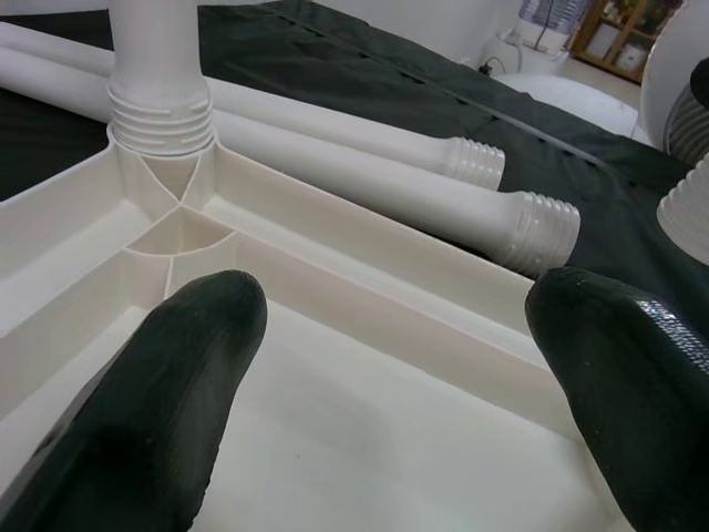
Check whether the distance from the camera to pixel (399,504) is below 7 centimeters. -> No.
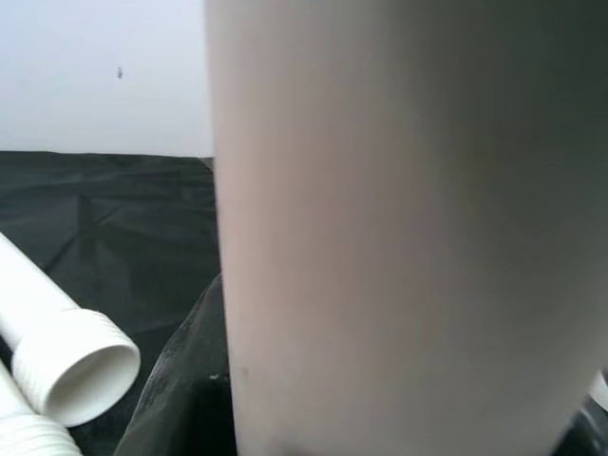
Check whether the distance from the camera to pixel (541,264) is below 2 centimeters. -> No.
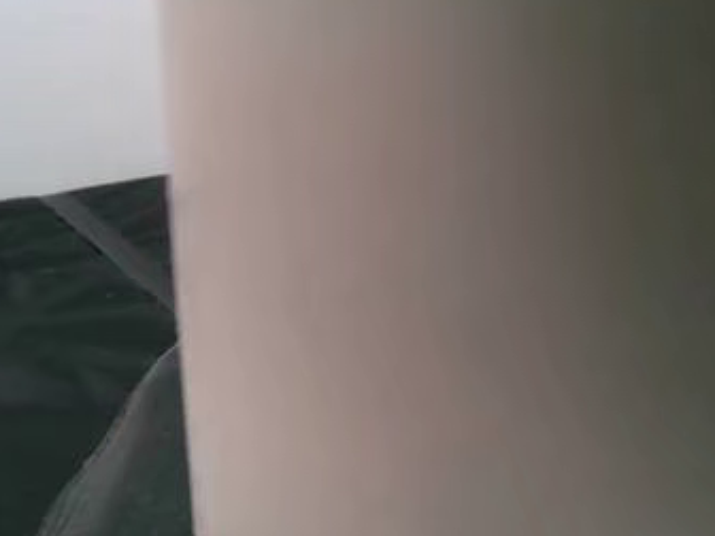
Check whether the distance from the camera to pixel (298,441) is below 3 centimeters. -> No.
